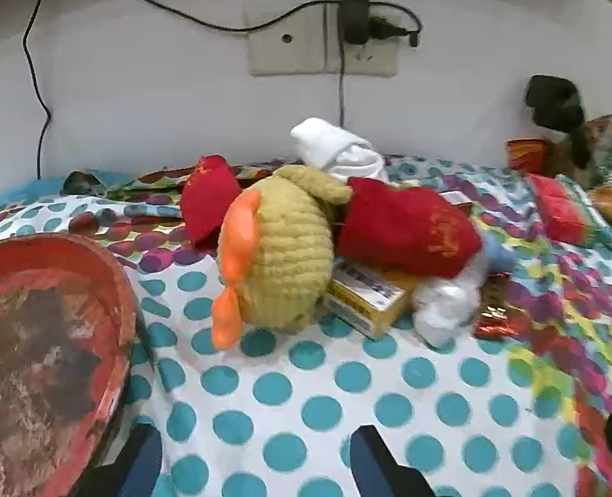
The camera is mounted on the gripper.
> What's the distance to the knitted duck located at column 279, row 265 from the camera position?
[a] 0.21 meters [b] 0.34 meters [c] 0.08 meters [d] 0.12 meters
[a] 0.21 meters
> Straight-line distance, the dotted cloth located at column 324, row 414 to the knitted duck located at column 279, row 265?
[a] 0.17 meters [b] 0.09 meters
[b] 0.09 meters
> Depth-wise, the spot at pixel column 364, row 123 or the dotted cloth located at column 324, row 414: which comes first?
[a] the dotted cloth located at column 324, row 414 [b] the spot at pixel column 364, row 123
[a] the dotted cloth located at column 324, row 414
